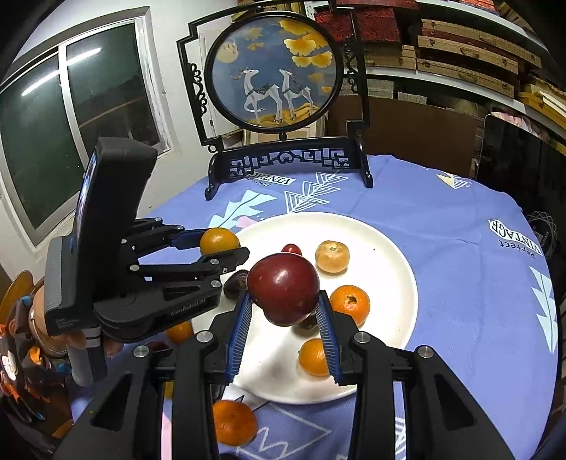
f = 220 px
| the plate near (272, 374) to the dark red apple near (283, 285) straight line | 13.5 cm. |
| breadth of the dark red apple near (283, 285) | 3.3 cm. |
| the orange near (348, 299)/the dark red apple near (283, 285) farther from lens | The orange. |
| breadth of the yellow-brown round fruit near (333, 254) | 4.1 cm. |
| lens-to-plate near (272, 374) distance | 18.1 cm. |
